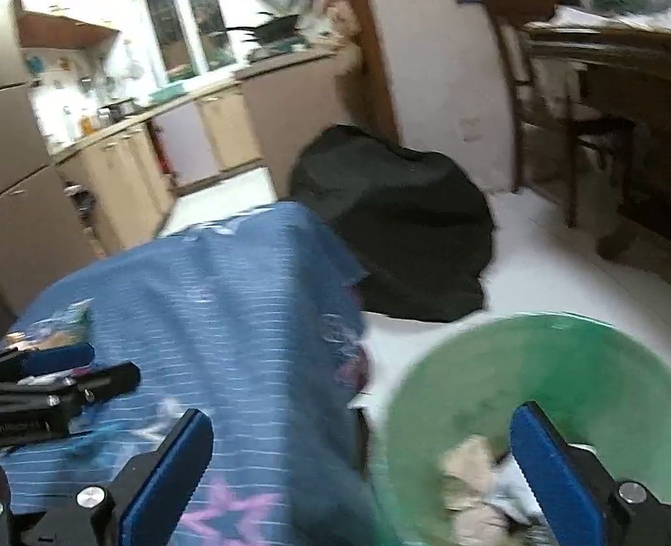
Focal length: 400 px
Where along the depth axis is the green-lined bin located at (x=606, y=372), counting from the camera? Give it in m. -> 0.275 m
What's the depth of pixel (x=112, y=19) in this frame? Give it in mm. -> 2471 mm
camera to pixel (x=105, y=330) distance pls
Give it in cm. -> 43.2 cm
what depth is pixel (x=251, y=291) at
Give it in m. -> 0.403 m
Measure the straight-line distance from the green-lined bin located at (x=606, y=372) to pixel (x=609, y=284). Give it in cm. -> 91.1 cm
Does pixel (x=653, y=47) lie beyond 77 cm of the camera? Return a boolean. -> false
